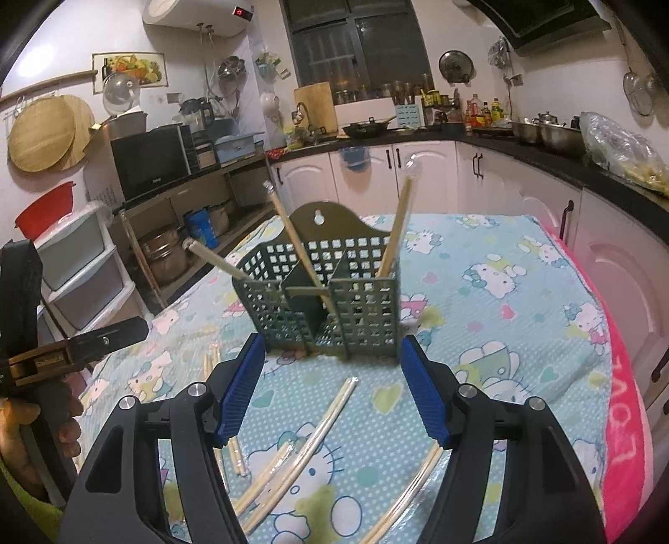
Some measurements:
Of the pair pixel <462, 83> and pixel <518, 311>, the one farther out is pixel <462, 83>.
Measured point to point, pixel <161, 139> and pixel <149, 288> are 0.629 metres apart.
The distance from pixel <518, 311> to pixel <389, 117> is 1.987 metres.
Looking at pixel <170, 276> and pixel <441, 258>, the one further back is pixel <170, 276>.
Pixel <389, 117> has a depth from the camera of 1.749 metres.
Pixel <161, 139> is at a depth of 0.797 metres.
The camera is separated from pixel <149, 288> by 0.814 metres.
